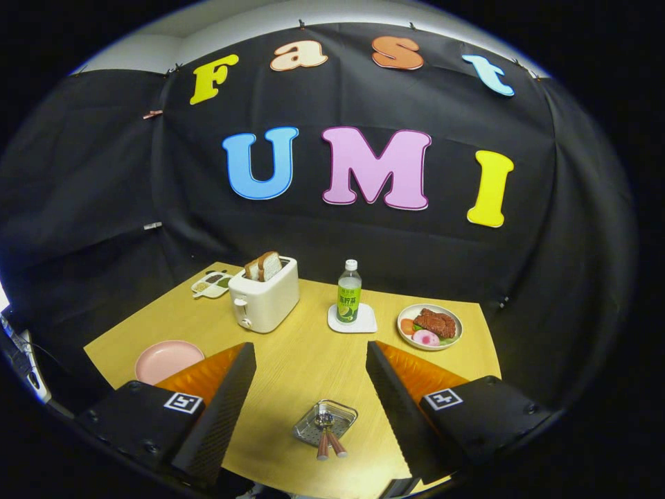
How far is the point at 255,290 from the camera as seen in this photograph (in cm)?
54.4

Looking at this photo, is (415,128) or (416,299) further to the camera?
(416,299)

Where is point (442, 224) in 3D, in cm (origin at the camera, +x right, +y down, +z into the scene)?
(40.3, -10.6, 76.1)

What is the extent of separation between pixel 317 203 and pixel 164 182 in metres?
0.900

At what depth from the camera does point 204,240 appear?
1.084m

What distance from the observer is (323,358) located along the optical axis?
0.504 meters

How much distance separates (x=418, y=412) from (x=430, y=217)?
793 millimetres

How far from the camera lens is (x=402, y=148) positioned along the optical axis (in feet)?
2.223

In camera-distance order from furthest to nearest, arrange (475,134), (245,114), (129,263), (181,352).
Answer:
(129,263)
(245,114)
(475,134)
(181,352)

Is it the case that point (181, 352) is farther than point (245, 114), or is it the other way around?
point (245, 114)

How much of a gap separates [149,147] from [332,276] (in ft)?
4.364

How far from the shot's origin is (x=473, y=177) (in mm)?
662

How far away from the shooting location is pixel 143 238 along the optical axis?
3.093 ft

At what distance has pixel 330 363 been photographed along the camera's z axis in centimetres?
48.7

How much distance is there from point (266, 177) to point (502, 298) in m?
1.225

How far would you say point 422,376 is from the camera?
0.302ft

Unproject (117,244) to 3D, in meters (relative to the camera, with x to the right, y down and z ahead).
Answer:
(-1.120, -0.047, 0.789)
